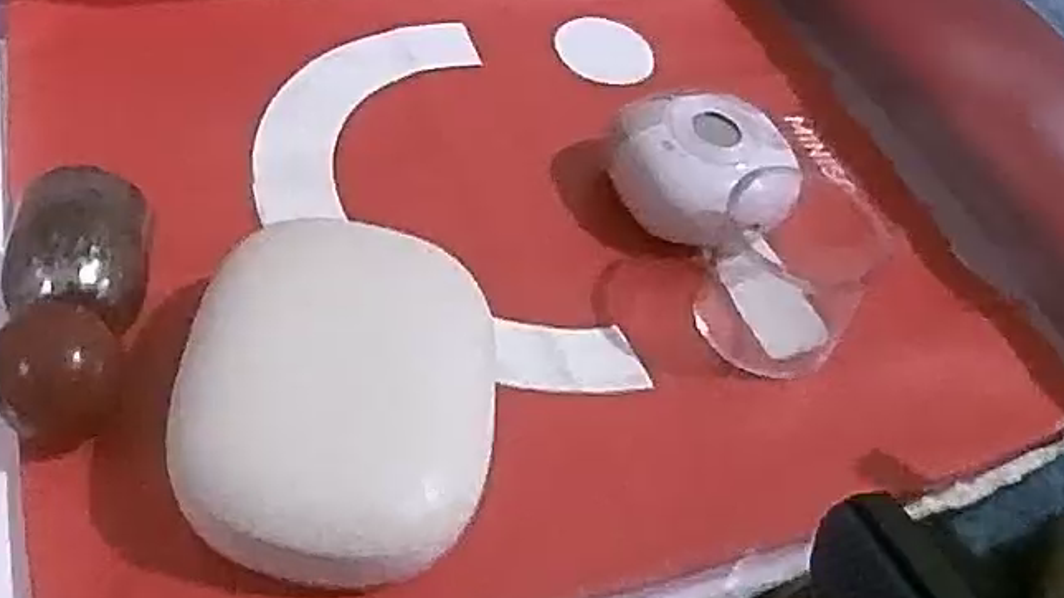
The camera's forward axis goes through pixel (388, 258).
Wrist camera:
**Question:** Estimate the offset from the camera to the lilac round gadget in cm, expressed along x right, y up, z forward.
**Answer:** (8.0, 1.4, 24.8)

